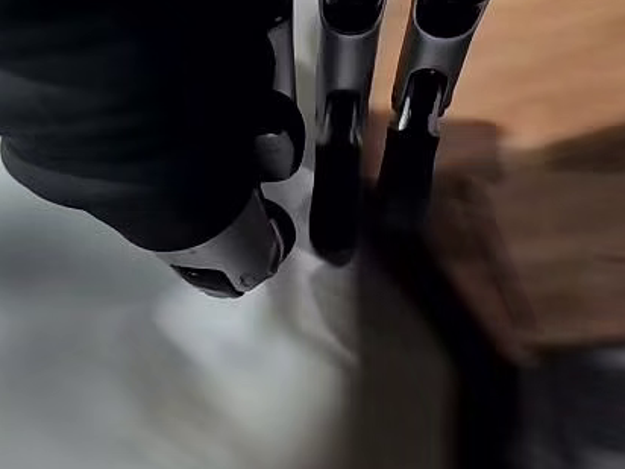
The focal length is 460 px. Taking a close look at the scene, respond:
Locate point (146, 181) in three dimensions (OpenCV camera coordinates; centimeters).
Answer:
(-2.4, -0.8, 6.4)

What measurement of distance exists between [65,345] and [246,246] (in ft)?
0.31

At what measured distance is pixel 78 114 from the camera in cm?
5.2

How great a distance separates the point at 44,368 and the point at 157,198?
105mm

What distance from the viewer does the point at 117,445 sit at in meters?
0.15

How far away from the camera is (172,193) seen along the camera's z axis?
0.07m

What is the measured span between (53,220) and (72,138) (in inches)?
4.81

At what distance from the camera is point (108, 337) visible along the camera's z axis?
160mm

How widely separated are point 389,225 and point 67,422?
11.7cm

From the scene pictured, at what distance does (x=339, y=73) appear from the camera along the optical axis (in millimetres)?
123

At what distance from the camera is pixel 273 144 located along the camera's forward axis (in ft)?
0.35

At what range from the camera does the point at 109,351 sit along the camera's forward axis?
158 mm

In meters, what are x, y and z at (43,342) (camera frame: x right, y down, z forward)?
(-0.086, 0.034, 0.143)

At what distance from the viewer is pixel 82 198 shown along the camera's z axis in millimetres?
66

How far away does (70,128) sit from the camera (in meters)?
0.05

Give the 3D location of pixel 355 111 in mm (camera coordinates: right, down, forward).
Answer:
(12, -35, 130)
